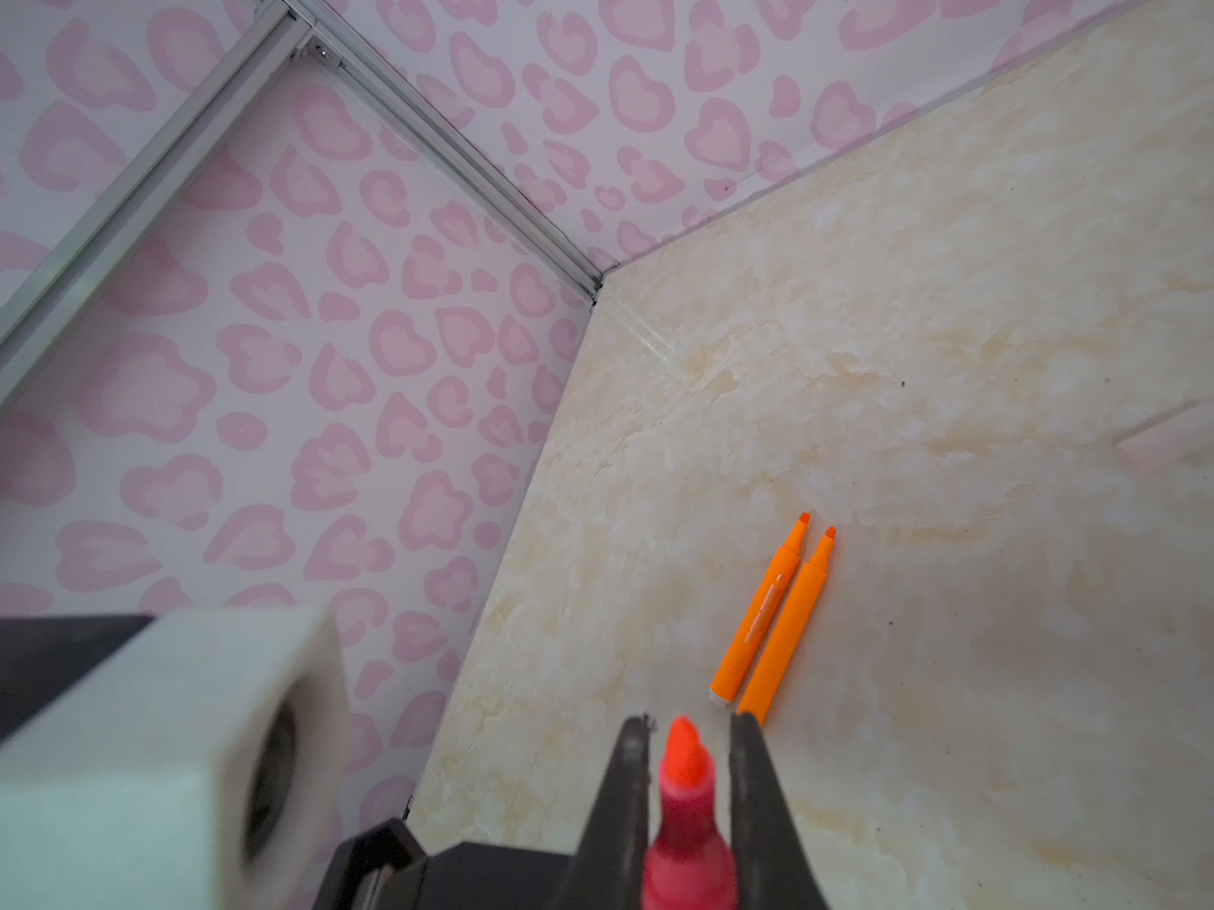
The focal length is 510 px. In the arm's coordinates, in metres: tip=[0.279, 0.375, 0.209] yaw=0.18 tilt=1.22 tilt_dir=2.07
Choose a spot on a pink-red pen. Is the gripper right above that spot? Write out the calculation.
Pink-red pen: pixel (688, 827)
Going straight down, the gripper lands at: (677, 748)
Gap right in the picture ≈ 0.017 m
Gap up in the picture ≈ -0.012 m
Picture right, in the arm's axes = (cos(yaw), sin(yaw)) = (cos(0.18), sin(0.18)) = (0.984, 0.179)
Picture up, in the arm's axes = (-sin(yaw), cos(yaw)) = (-0.179, 0.984)
Move = gap right · picture right + gap up · picture up = 0.017 · (0.984, 0.179) + (-0.012) · (-0.179, 0.984) = (0.019, -0.009) m
Goal = tip + move = (0.279, 0.375) + (0.019, -0.009) = (0.298, 0.366) m
Length of the move = √(0.019² + (-0.009)²) = 0.021 m
Lined up (within 0.02 m)? 0.021 ≥ 0.02, so no
